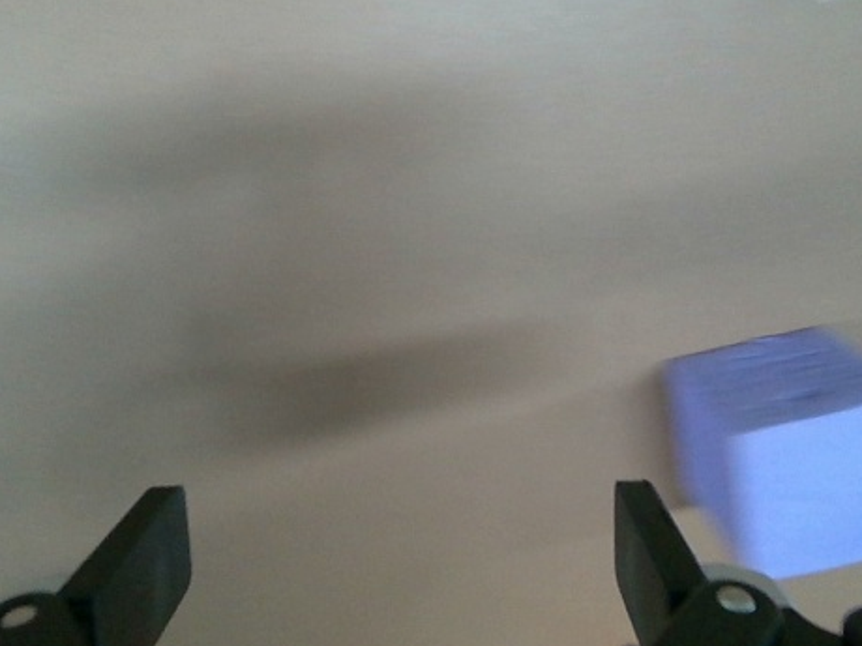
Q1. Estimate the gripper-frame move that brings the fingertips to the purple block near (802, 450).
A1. right: 4.9 inches, then down: 0.8 inches, then forward: 2.6 inches

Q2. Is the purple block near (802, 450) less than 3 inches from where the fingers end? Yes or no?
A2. no

